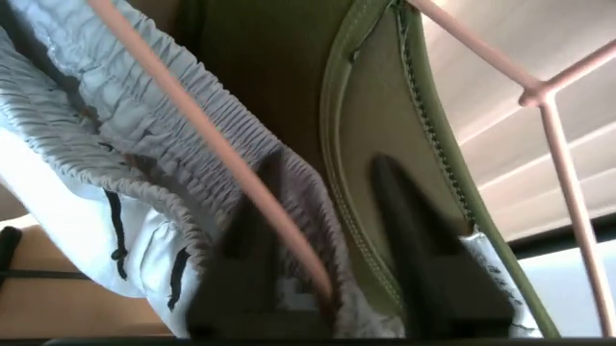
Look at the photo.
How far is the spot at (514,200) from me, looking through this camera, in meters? 0.715 m
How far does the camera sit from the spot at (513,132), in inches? 18.4 in
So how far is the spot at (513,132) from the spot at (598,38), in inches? 6.4 in
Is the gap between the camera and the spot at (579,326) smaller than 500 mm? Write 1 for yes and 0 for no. 0
